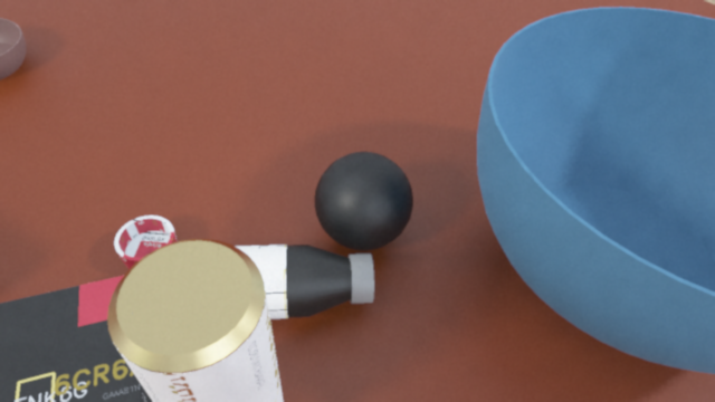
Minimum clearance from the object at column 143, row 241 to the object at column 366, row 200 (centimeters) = 9.5 centimeters
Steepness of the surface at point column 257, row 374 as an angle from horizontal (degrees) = 90 deg
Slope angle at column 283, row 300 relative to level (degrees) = 64 deg
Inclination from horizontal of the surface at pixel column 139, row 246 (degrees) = 0 deg
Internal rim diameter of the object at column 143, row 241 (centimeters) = 3.2 centimeters
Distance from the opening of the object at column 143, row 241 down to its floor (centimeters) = 1.3 centimeters
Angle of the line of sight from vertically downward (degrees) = 42 deg
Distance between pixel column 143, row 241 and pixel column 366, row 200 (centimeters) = 15.9 centimeters
